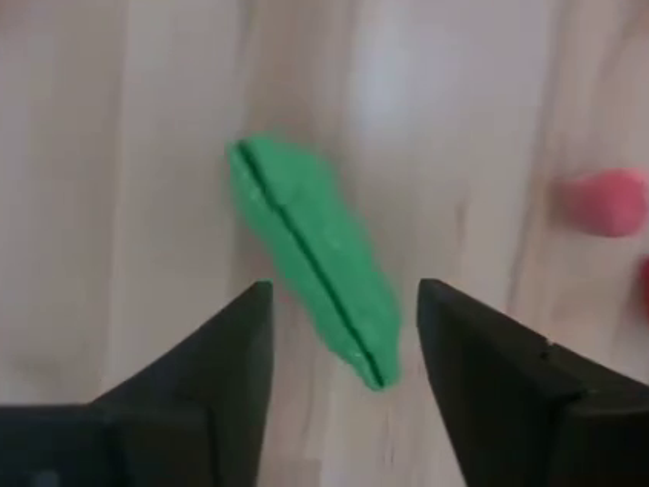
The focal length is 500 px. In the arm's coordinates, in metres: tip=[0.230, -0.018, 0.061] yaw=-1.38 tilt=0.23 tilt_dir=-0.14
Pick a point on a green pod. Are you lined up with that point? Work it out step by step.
Green pod: at (318, 260)
Going straight down, the gripper lands at: (319, 245)
Offset right in the picture ≈ 0.000 m
Offset up in the picture ≈ -0.005 m
Picture right, in the arm's axes = (cos(yaw), sin(yaw)) = (cos(-1.38), sin(-1.38)) = (0.190, -0.982)
Picture up, in the arm's axes = (-sin(yaw), cos(yaw)) = (0.982, 0.190)
Move = offset right · picture right + offset up · picture up = 0.000 · (0.190, -0.982) + (-0.005) · (0.982, 0.190) = (-0.005, -0.001) m
Goal = tip + move = (0.230, -0.018) + (-0.005, -0.001) = (0.225, -0.019) m
Distance to move = √((-0.005)² + (-0.001)²) = 0.005 m
Lined up (within 0.02 m)? 0.005 < 0.02, so yes
